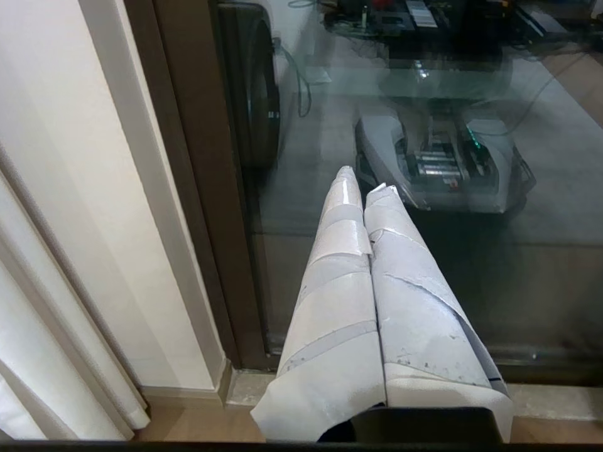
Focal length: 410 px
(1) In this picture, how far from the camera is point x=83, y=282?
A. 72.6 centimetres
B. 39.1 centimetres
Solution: A.
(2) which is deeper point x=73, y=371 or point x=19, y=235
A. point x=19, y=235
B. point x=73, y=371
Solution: B.
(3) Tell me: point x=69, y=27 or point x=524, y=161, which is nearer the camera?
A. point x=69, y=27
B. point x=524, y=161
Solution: A.
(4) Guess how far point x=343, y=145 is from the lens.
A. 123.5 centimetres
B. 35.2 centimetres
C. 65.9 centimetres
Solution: C.
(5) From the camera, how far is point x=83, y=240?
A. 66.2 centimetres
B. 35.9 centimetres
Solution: A.
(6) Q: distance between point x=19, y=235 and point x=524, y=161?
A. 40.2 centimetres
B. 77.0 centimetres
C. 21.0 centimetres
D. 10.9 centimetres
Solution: B.
